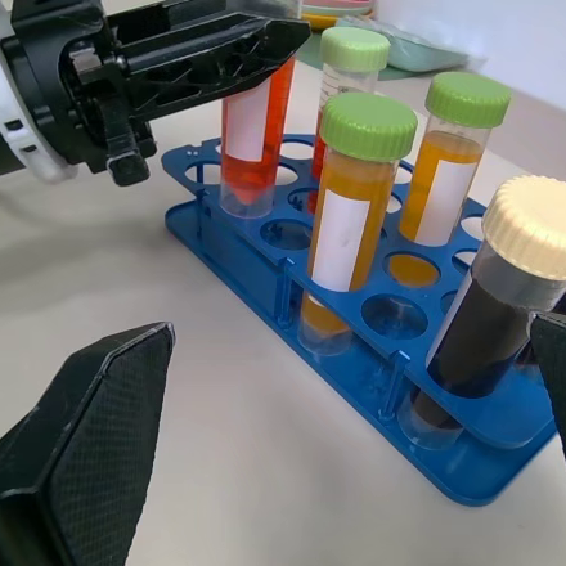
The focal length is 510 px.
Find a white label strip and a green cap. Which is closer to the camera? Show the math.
White label strip: at (342, 212), depth ≈ 19.7 cm
Green cap: at (368, 127), depth ≈ 17.3 cm
Compare the depths: 17.3 < 19.7
Closer to the camera: green cap
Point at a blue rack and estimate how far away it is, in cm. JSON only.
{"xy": [257, 256], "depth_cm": 24.7}
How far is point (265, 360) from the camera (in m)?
0.243
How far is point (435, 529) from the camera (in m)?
0.188
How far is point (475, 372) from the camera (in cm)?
17.5
